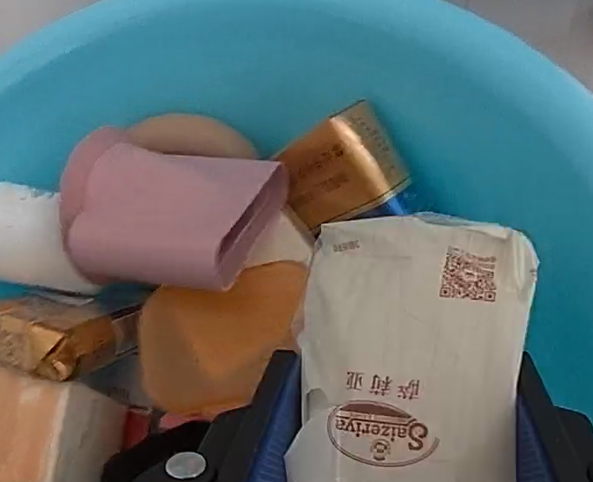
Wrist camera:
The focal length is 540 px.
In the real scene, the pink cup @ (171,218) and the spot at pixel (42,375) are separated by 0.076m, point to point.
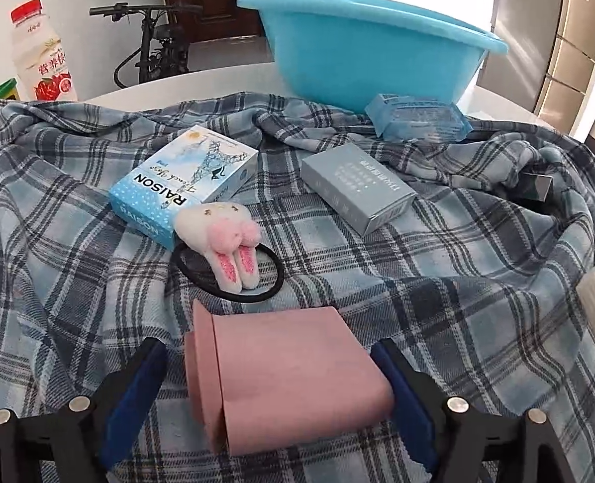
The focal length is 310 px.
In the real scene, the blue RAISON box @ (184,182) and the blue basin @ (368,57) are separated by 0.181m, point to point.
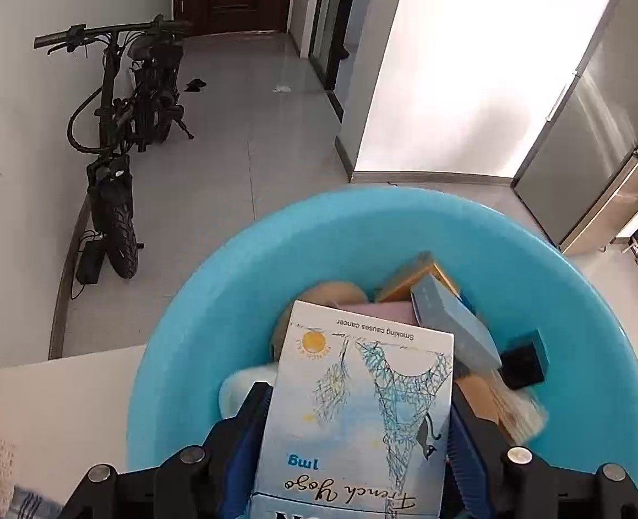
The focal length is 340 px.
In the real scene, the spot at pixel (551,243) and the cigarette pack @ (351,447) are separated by 1.856m, point to point.
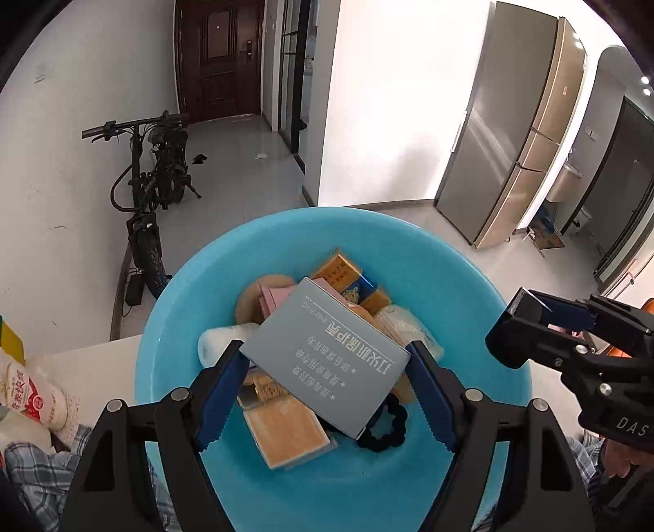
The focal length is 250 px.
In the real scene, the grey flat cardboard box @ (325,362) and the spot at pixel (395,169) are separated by 1.648m, point to point.
